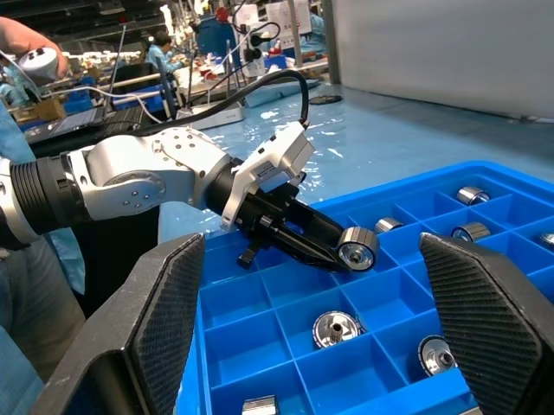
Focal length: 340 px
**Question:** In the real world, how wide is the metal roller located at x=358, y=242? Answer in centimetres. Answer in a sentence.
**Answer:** The metal roller located at x=358, y=242 measures 3.1 cm across.

